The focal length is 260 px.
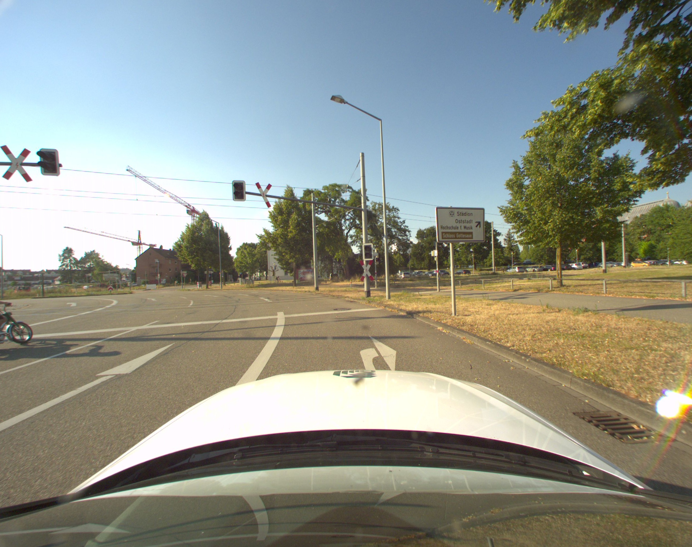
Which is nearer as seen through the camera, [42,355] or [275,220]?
[42,355]

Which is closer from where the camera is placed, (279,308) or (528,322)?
(528,322)

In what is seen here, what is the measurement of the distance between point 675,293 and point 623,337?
8317mm

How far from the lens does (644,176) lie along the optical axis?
542 centimetres

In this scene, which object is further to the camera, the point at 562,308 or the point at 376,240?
the point at 376,240

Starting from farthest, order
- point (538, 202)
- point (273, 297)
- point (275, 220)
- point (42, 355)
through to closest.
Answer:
point (275, 220) → point (273, 297) → point (538, 202) → point (42, 355)

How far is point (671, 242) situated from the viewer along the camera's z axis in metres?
33.0

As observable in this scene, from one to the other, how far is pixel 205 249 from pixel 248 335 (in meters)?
36.5

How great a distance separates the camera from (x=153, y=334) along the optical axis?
728 cm

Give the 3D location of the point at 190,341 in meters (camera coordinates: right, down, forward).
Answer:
(-4.01, 1.71, 6.47)

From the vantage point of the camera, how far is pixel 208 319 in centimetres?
966

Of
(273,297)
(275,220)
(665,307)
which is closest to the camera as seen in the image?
(665,307)

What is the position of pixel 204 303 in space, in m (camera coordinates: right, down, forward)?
(-9.11, 1.93, 16.11)

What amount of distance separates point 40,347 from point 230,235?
51.1m

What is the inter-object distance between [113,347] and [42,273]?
48.7m

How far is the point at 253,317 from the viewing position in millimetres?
9716

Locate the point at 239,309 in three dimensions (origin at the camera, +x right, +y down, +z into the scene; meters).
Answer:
(-5.33, 1.78, 12.33)

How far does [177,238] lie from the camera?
38.3 metres

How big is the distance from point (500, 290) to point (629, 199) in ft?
24.5

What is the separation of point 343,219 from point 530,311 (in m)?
26.6

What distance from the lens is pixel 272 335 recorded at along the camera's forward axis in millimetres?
6675

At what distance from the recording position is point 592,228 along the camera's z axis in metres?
13.4

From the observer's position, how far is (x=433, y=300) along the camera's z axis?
12.4 metres
